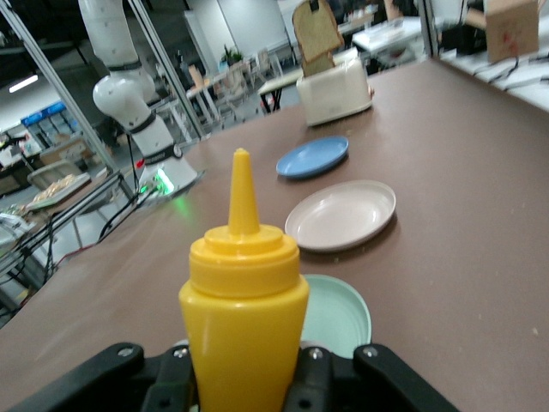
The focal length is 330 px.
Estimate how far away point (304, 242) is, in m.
0.558
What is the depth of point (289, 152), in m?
1.049
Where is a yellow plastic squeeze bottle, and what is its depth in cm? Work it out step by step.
Position in the image: (244, 295)
Opposite edges: (189, 274), (307, 295)
Apparent span = sqrt((307 - 189)^2 + (295 - 274)^2) = 120 px
Physical span: about 3.5 cm
Depth = focal length * physical span / apparent span = 330 * 3.5 / 120 = 9.6 cm
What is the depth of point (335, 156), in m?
0.801
